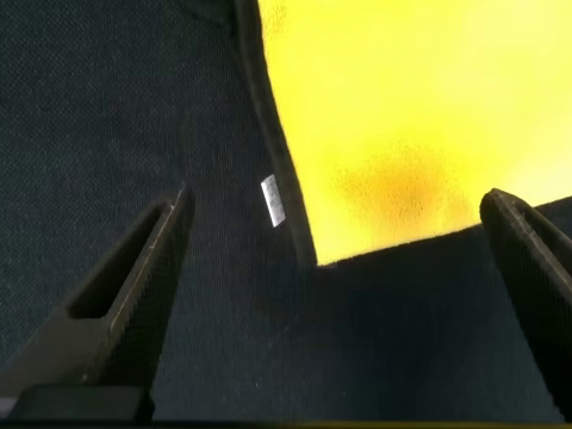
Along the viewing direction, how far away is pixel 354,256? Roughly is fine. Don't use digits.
Two hundred ten millimetres
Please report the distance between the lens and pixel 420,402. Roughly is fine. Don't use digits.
Two hundred thirty-two millimetres
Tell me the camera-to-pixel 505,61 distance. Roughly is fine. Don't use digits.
One hundred sixty-seven millimetres
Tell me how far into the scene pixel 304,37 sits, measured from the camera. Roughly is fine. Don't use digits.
One hundred seventy-two millimetres
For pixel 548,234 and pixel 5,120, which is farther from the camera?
Pixel 5,120
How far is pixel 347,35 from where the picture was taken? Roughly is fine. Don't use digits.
One hundred seventy-one millimetres
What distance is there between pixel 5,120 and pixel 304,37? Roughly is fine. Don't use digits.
One hundred forty-five millimetres
